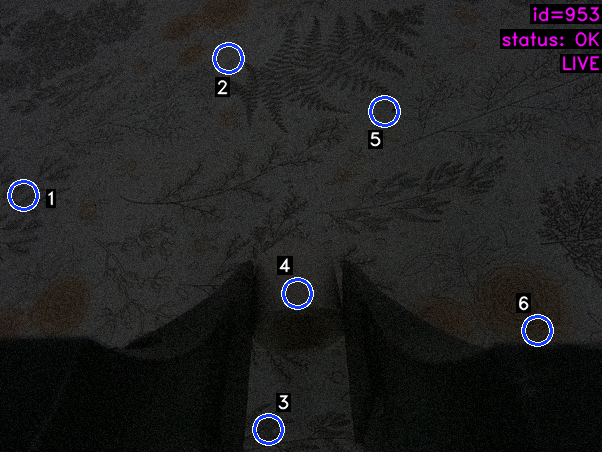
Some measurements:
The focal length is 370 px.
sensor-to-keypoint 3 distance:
17.8 centimeters
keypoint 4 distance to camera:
12.9 centimeters
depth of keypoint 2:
28.7 centimeters
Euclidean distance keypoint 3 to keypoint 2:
25.9 centimeters
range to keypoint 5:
24.0 centimeters
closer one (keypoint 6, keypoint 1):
Keypoint 6
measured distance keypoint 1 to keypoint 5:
26.7 centimeters
